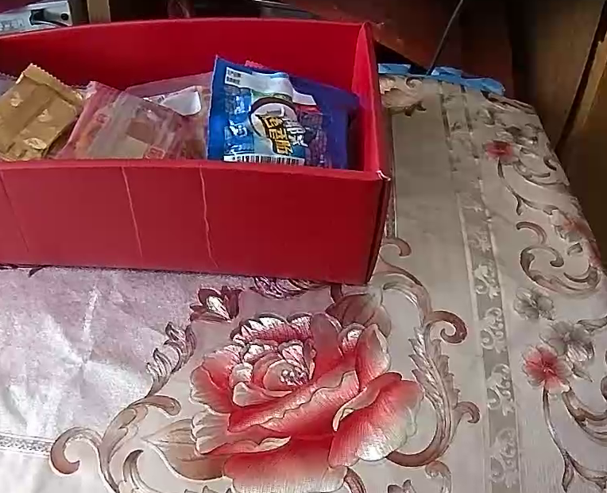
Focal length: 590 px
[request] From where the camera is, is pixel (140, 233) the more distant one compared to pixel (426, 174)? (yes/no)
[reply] No
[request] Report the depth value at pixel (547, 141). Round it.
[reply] 39 centimeters
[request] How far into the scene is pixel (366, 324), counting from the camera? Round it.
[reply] 28 centimeters
